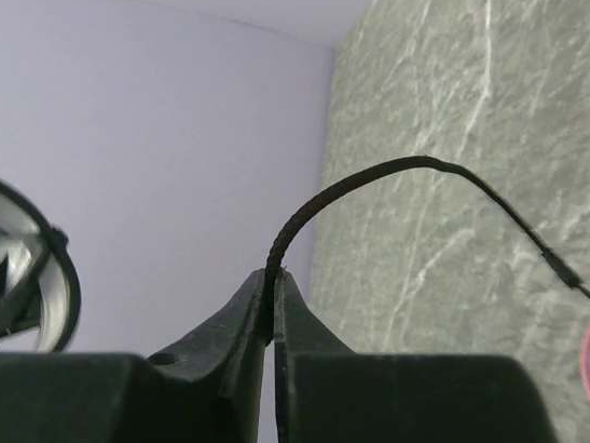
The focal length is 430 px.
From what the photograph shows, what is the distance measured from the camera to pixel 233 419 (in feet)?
0.22

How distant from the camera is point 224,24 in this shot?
836 millimetres

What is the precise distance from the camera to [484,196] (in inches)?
15.00

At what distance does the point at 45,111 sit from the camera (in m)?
0.74

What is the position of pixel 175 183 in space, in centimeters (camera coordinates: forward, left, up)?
(79.2, 22.5, 7.1)

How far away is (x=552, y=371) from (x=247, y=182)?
24.69 inches

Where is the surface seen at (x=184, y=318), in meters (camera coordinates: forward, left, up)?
(0.781, 0.205, -0.180)

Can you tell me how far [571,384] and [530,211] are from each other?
12.5cm

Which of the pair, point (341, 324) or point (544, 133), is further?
point (341, 324)

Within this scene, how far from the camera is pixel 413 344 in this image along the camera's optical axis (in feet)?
1.50

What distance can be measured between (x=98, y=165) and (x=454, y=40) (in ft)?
2.01

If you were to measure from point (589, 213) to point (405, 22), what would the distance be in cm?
40.4

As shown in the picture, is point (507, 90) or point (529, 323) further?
point (507, 90)

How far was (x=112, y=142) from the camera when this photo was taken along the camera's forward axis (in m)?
0.77

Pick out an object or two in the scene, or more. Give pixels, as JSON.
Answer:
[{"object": "black cable", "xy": [364, 176]}]

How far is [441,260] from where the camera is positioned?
1.408 ft

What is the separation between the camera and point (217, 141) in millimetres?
817

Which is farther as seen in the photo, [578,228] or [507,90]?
[507,90]
